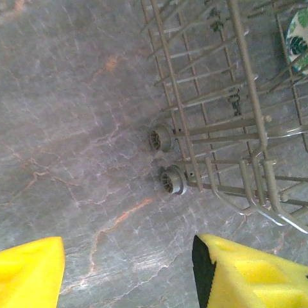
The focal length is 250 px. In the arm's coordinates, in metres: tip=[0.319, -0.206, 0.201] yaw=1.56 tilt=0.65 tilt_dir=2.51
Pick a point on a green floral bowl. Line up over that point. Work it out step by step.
Green floral bowl: at (306, 38)
Spot straight below the gripper: (57, 199)
Error right in the image ≈ 0.361 m
Error up in the image ≈ 0.226 m
Image right, in the arm's axes = (cos(yaw), sin(yaw)) = (cos(1.56), sin(1.56)) = (0.011, 1.000)
Image up, in the arm's axes = (-sin(yaw), cos(yaw)) = (-1.000, 0.011)
Move = error right · image right + error up · image up = 0.361 · (0.011, 1.000) + 0.226 · (-1.000, 0.011) = (-0.222, 0.363) m
Target = tip + move = (0.319, -0.206) + (-0.222, 0.363) = (0.097, 0.157) m
Distance to move = √((-0.222)² + 0.363²) = 0.426 m
Lined up to begin with (within 0.02 m)? 0.426 ≥ 0.02, so no
